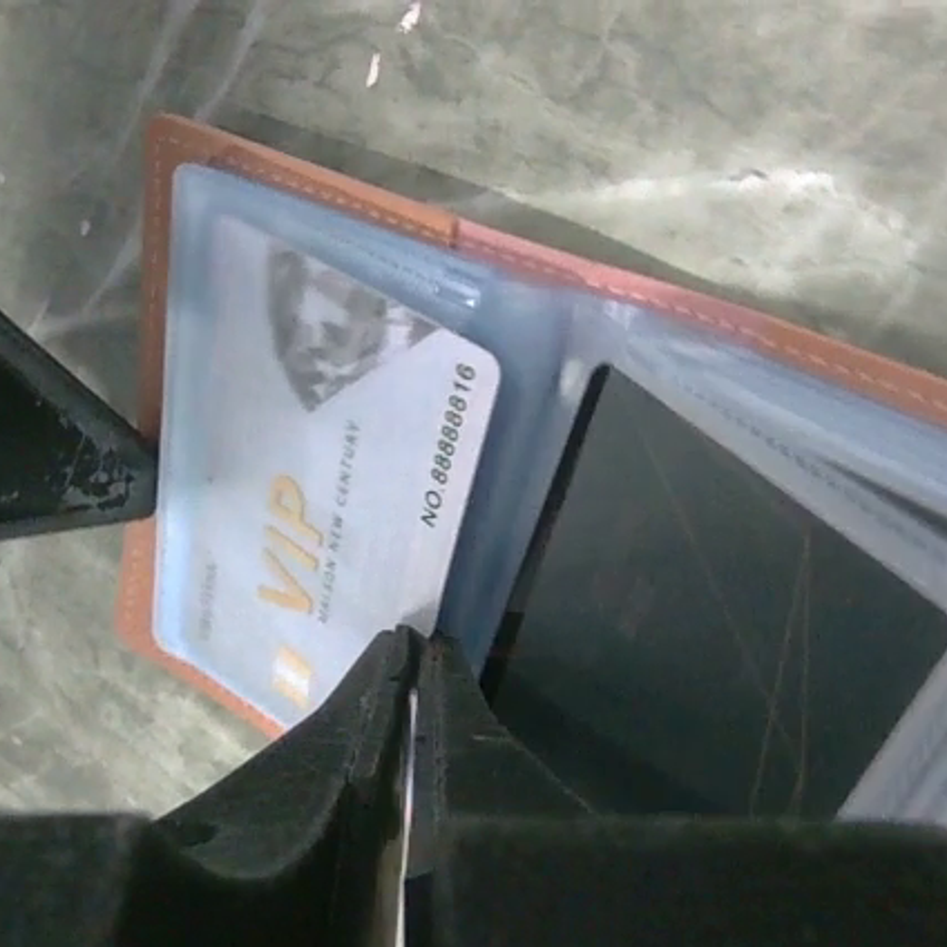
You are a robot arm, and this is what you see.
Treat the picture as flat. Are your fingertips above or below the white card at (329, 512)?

In the picture, the fingertips are below the white card at (329, 512).

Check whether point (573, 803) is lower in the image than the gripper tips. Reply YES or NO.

YES.

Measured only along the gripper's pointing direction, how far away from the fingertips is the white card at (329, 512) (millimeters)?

Around 21 mm forward.

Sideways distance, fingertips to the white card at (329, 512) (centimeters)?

Roughly 1.4 cm to the left.

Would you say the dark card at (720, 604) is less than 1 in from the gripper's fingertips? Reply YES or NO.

NO

